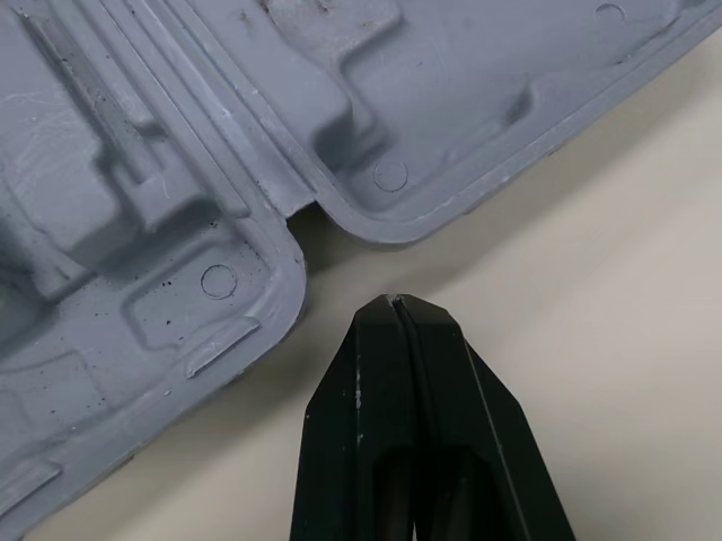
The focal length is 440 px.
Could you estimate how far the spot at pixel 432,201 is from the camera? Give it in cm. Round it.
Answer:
9 cm
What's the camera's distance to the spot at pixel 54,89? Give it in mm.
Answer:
94 mm
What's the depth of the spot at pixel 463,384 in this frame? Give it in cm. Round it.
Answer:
6 cm
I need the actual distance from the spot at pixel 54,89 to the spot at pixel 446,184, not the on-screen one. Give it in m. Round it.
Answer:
0.09 m
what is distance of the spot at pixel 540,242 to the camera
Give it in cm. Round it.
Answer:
11 cm
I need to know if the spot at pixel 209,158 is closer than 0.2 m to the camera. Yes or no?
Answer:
yes
